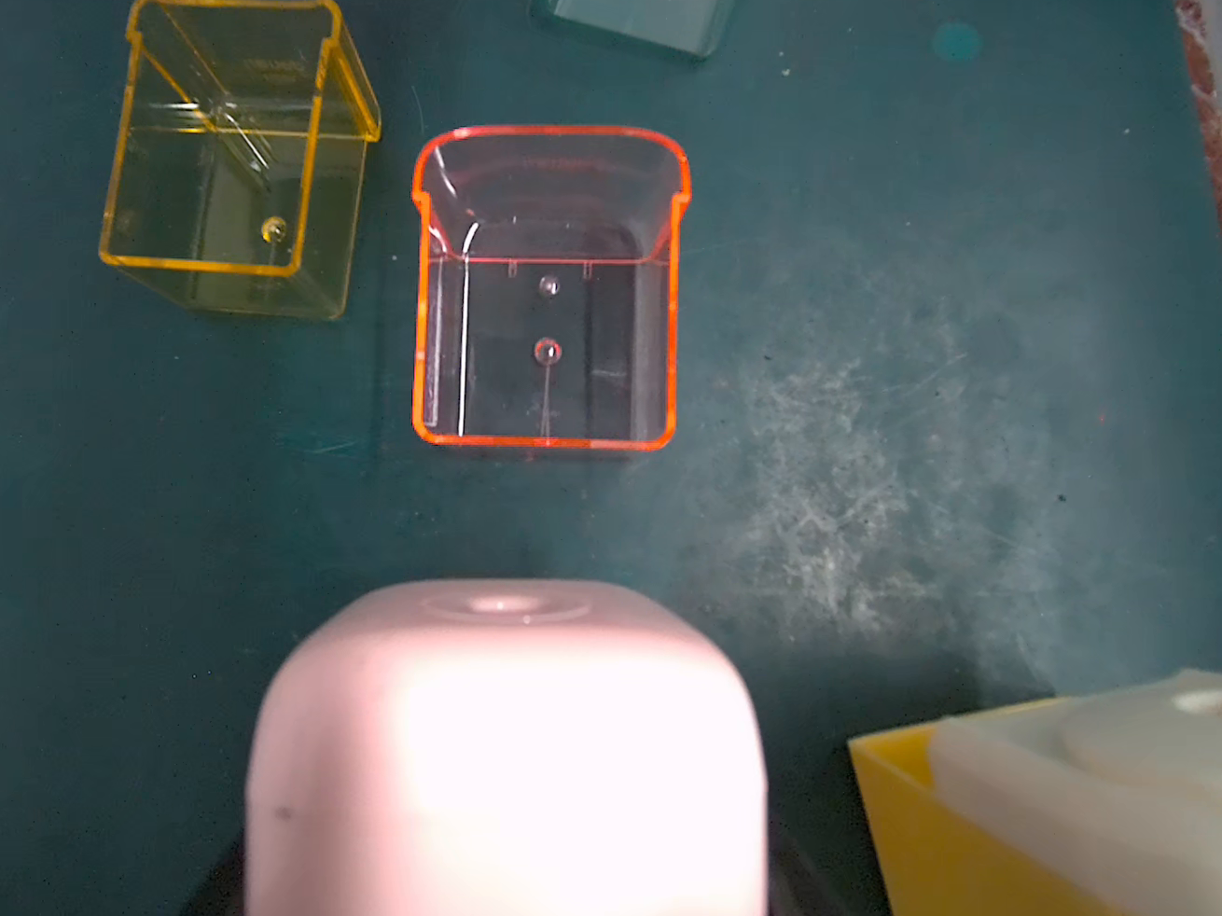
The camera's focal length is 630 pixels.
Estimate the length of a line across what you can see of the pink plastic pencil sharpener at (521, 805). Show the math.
Physical span ≈ 6.0 cm
Opposite edges: (245, 805), (766, 805)
Span in pixels = 766 − 245 = 521 px
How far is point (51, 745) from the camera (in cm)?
14.3
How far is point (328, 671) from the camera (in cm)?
7.1
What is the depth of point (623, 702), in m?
0.069
